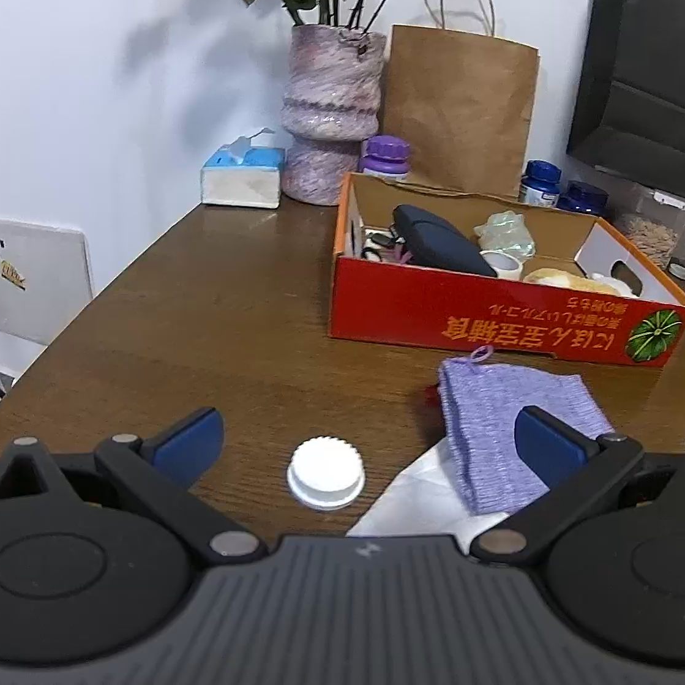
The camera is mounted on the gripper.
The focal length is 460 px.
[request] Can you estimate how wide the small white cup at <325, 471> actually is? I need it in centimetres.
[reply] About 4 centimetres, judging by the image.
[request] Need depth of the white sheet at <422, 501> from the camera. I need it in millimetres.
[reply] About 216 millimetres from the camera.
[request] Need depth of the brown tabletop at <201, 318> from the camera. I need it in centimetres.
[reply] Roughly 35 centimetres.
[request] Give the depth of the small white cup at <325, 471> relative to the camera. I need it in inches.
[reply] Roughly 9 inches.
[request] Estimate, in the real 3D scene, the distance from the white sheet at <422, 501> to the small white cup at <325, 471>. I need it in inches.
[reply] Roughly 2 inches in a straight line.
